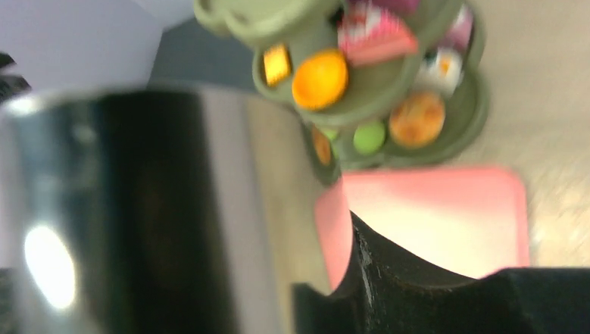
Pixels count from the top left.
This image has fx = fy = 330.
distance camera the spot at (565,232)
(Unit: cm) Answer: 30.6 cm.
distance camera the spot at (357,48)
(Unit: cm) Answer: 30.5 cm.
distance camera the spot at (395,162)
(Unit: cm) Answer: 41.0 cm.
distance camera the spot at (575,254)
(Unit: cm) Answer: 29.8 cm.
